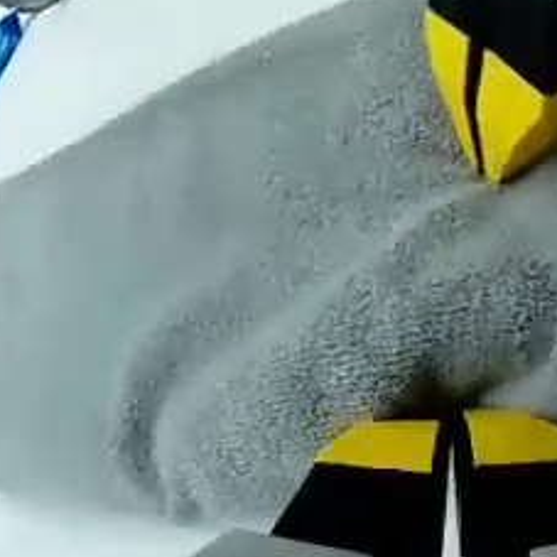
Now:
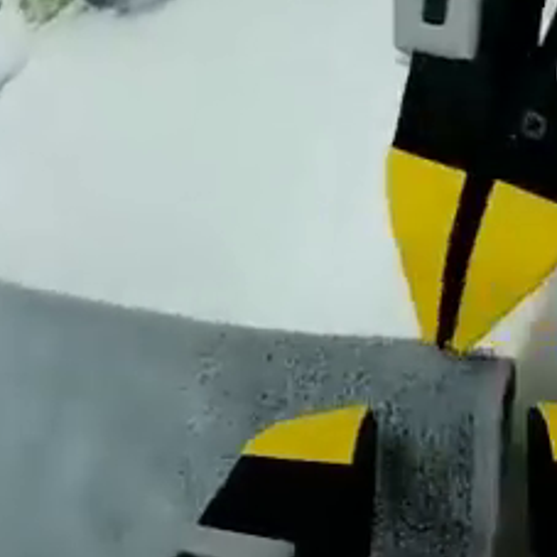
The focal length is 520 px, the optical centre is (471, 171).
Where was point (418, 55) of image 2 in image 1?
moved
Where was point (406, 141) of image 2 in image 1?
moved
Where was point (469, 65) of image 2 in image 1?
moved
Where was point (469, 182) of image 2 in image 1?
moved
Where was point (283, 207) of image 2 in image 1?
hidden
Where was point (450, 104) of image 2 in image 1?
moved
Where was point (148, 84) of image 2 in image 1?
out of view
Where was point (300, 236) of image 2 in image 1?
hidden
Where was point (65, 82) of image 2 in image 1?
out of view
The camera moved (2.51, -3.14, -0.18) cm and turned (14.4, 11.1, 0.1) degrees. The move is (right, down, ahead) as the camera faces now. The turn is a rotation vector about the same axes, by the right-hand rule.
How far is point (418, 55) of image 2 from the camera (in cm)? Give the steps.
Same point in image 1: it moved, so can't triangulate
Depth ≈ 11.5 cm
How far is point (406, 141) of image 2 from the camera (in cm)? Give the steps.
Same point in image 1: it moved, so can't triangulate
Depth ≈ 11.8 cm
